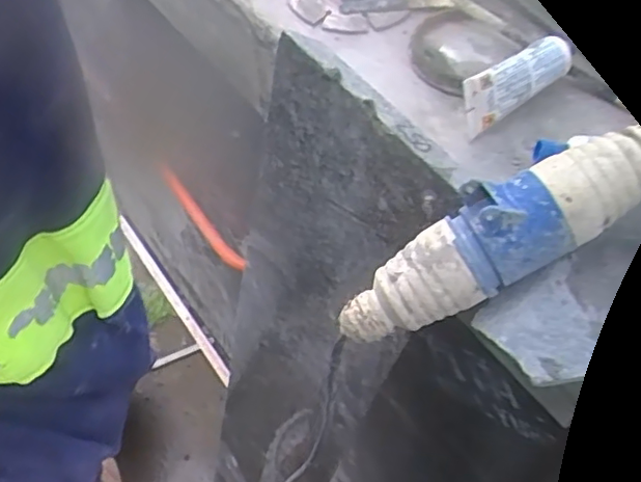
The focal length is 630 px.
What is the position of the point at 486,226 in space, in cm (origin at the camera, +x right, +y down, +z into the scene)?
(8.2, -0.7, 30.9)

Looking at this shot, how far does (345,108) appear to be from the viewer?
0.407 metres

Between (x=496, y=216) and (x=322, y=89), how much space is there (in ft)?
0.553

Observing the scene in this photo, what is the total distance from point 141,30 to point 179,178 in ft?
0.851

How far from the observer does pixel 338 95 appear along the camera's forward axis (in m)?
0.410

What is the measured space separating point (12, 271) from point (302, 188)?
0.310 metres

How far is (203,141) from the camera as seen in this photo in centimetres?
77.5

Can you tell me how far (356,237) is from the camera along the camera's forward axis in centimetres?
46.0

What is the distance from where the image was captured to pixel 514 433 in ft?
1.653

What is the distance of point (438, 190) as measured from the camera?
14.56 inches

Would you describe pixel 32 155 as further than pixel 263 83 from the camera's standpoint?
No

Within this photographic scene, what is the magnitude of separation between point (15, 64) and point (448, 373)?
0.460m

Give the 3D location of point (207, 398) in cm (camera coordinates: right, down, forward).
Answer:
(-25.5, 35.6, 142.4)

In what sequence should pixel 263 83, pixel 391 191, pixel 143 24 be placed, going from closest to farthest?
1. pixel 391 191
2. pixel 263 83
3. pixel 143 24

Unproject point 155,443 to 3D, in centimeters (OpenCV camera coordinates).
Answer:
(-37.2, 45.3, 141.3)

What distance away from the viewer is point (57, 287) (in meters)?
0.219

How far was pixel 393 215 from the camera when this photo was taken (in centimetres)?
41.4

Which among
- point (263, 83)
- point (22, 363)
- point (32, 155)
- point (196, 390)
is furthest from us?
point (196, 390)

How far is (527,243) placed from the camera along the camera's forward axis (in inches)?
12.26

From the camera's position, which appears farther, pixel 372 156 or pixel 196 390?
pixel 196 390

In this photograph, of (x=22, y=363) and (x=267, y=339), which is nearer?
(x=22, y=363)

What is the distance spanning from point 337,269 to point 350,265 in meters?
0.019

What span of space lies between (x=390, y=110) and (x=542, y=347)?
0.171m
